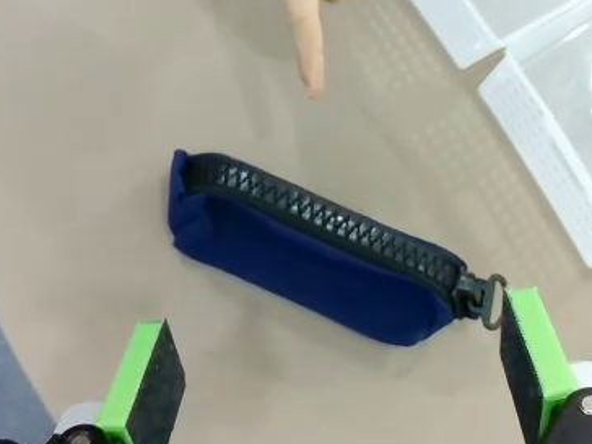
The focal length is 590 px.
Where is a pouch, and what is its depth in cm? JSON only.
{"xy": [317, 269], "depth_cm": 41.5}
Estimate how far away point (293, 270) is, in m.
0.414
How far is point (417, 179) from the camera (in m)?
0.471
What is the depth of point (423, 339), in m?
0.402
